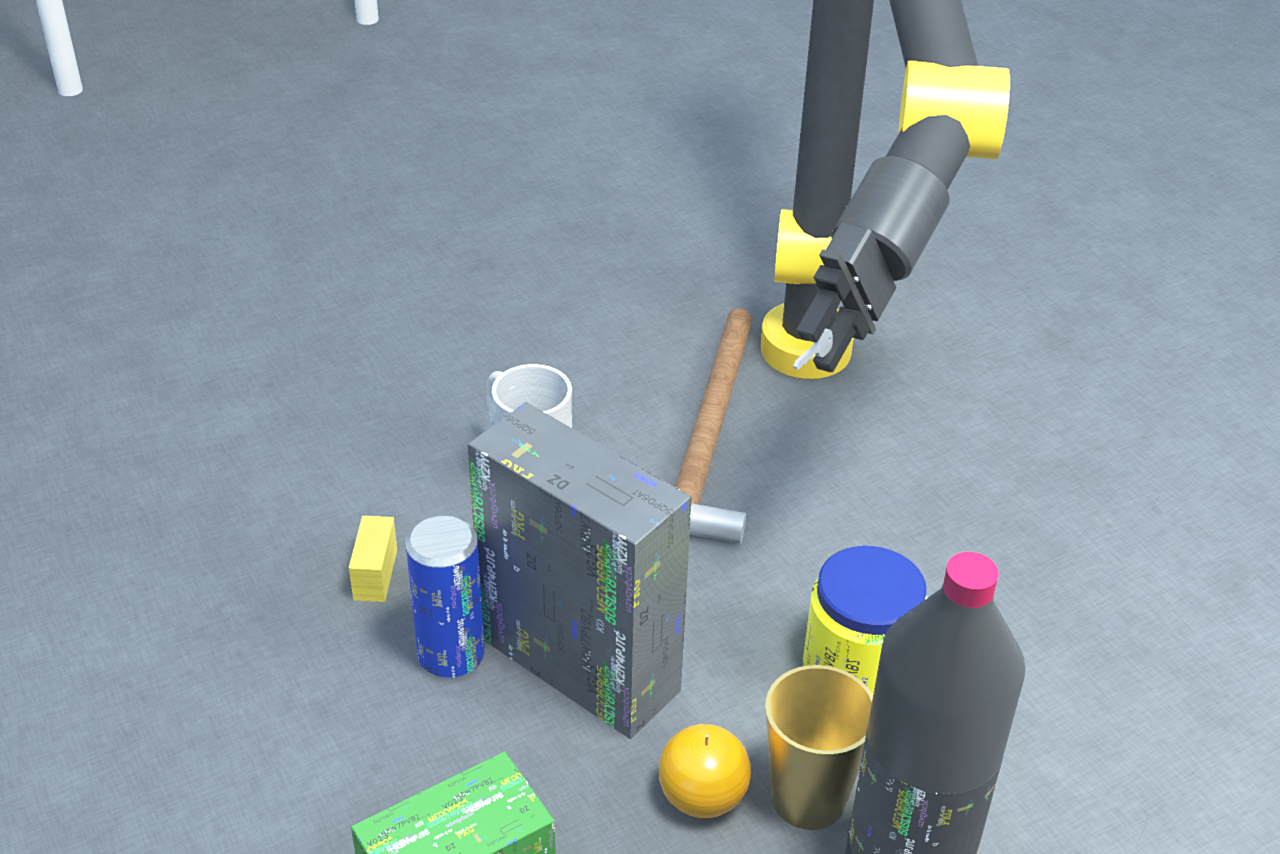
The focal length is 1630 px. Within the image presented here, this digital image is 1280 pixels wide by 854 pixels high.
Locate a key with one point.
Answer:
(818,349)

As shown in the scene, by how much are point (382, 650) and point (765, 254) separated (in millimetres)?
646

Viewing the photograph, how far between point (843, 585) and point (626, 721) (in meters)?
0.193

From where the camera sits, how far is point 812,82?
141.9 centimetres

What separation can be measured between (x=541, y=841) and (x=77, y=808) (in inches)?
13.89

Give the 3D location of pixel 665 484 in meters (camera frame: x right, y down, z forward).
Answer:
(0.018, 0.040, 1.144)

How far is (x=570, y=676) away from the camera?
1249 millimetres

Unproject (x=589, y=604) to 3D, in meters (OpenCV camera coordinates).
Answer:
(-0.036, 0.128, 1.177)

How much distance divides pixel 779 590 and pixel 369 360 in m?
0.478

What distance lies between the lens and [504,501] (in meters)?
1.180

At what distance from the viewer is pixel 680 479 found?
1.424m

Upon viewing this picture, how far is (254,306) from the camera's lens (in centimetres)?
163.5

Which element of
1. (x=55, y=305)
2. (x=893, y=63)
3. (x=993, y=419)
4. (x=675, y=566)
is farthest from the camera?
(x=893, y=63)

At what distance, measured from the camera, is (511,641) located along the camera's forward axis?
4.204 ft

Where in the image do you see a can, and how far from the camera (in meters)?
(446, 596), 1.215 meters

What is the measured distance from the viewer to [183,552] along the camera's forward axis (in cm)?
137.8

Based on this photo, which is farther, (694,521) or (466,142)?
(466,142)

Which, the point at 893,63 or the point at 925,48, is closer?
the point at 925,48

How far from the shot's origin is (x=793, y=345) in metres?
1.548
